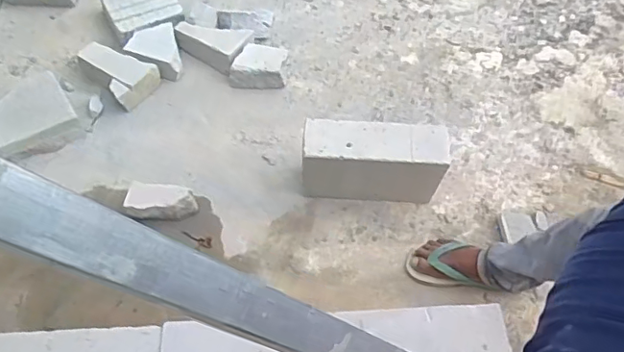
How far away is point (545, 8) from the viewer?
1684mm

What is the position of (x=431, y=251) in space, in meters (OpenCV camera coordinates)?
(0.260, 0.164, 1.181)

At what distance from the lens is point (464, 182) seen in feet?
4.401

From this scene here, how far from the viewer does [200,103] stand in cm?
142.2

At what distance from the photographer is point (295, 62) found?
4.994ft

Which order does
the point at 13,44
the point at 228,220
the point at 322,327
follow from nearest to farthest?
the point at 322,327 < the point at 228,220 < the point at 13,44

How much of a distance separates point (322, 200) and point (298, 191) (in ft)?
0.202

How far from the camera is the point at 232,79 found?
1.450 meters

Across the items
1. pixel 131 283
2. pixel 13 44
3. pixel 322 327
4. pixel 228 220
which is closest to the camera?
pixel 131 283

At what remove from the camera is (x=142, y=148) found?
4.384 feet

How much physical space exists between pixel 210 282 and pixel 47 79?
50.90 inches

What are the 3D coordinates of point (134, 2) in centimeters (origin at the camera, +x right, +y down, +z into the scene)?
(-49.7, -48.6, 152.3)

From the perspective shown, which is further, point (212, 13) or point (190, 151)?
point (212, 13)

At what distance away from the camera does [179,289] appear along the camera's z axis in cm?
30.4

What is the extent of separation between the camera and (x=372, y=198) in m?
1.285

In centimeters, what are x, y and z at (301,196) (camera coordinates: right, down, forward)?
(-2.4, 4.9, 129.8)

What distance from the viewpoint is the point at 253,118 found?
141.9 centimetres

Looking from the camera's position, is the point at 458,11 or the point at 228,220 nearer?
the point at 228,220

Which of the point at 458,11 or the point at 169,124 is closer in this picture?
the point at 169,124

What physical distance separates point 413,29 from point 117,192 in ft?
3.132

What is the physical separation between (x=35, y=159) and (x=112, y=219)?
1.150 metres

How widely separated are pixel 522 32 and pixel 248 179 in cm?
95.2

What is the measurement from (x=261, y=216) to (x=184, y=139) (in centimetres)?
28.9
